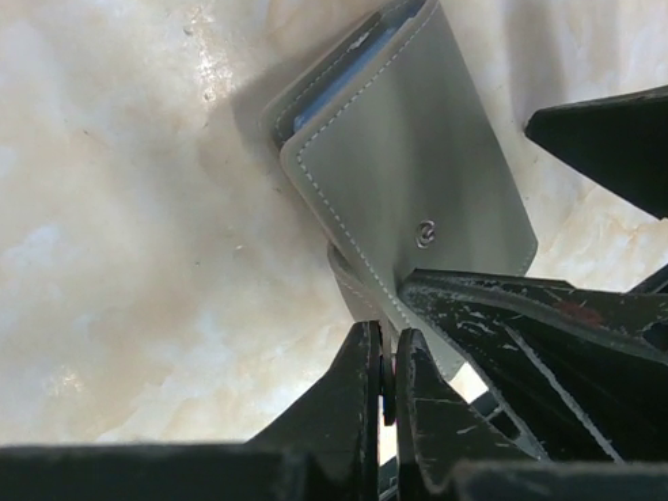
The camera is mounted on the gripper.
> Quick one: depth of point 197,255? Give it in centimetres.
16.8
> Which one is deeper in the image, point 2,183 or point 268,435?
point 2,183
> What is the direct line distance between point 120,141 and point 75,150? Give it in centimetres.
1.0
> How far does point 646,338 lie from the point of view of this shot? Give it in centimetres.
11.2
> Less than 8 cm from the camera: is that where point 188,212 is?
No.
